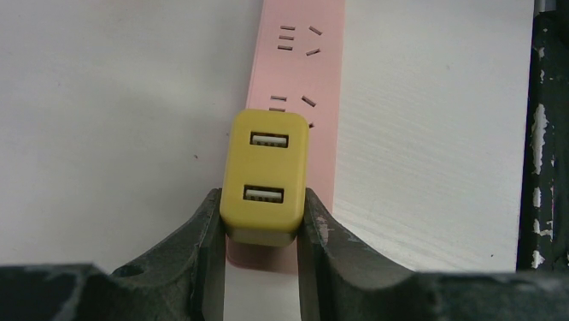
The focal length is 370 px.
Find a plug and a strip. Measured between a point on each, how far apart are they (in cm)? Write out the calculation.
Plug: at (264, 175), depth: about 11.4 cm
Strip: at (310, 38), depth: about 18.8 cm
Offset across the image: about 6.9 cm
Depth offset = 18.8 - 11.4 = 7.4 cm
Distance = sqrt(offset across the image^2 + depth offset^2) = sqrt(6.9^2 + 7.4^2) = 10.1 cm
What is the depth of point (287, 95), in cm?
17.5
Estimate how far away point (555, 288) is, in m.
0.03
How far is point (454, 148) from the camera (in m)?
0.21
